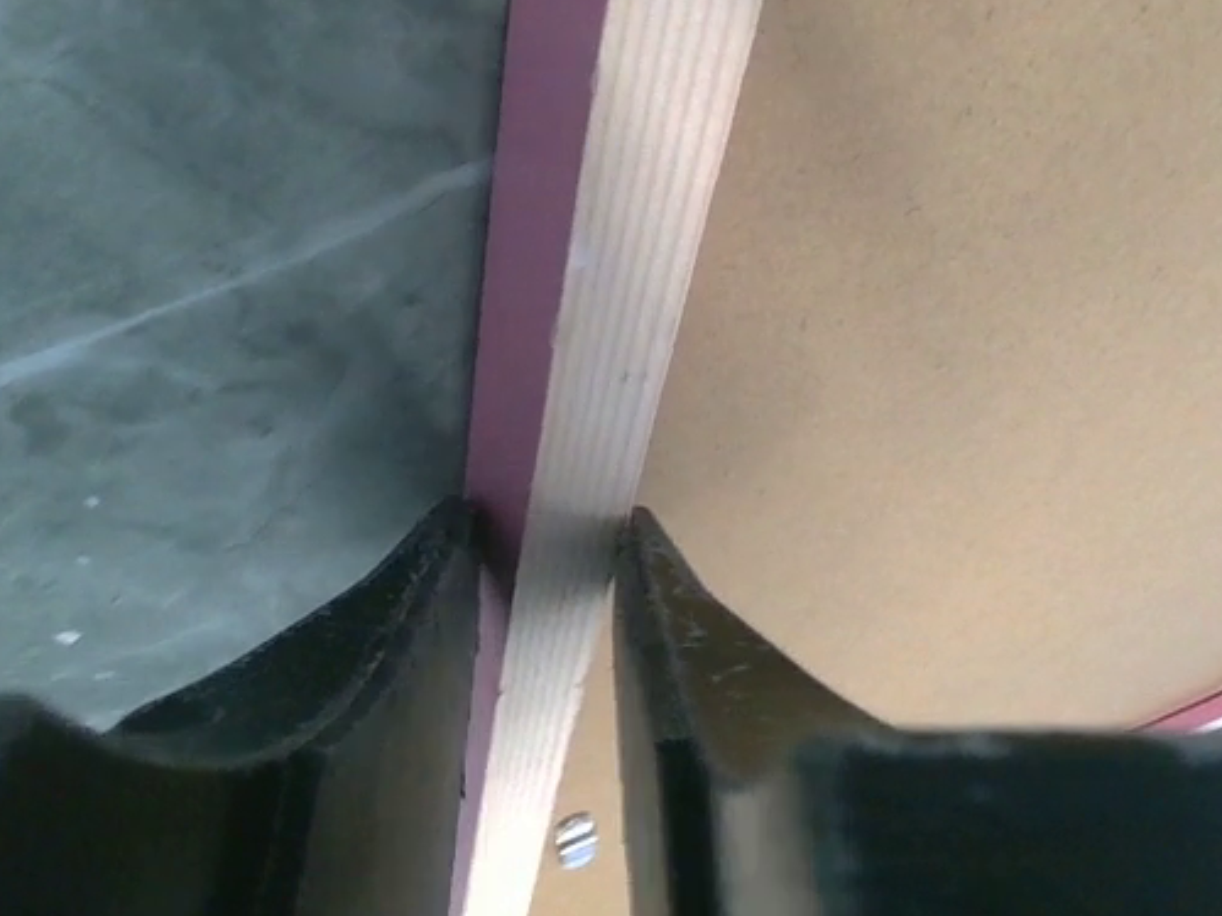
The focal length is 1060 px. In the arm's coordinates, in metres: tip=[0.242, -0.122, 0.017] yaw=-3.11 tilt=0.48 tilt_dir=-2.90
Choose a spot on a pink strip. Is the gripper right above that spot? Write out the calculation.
Pink strip: at (505, 429)
Going straight down, the gripper lands at: (548, 517)
Gap right in the image ≈ -0.005 m
Gap up in the image ≈ 0.021 m
Image right, in the arm's axes = (cos(yaw), sin(yaw)) = (cos(-3.11), sin(-3.11)) = (-1.000, -0.032)
Image up, in the arm's axes = (-sin(yaw), cos(yaw)) = (0.032, -1.000)
Move = gap right × image right + gap up × image up = -0.005 × (-1.000, -0.032) + 0.021 × (0.032, -1.000) = (0.006, -0.021) m
Goal = tip + move = (0.242, -0.122) + (0.006, -0.021) = (0.248, -0.143) m
Length of the move = √(0.006² + (-0.021)²) = 0.022 m
Lined up (within 0.02 m)? 0.022 ≥ 0.02, so no
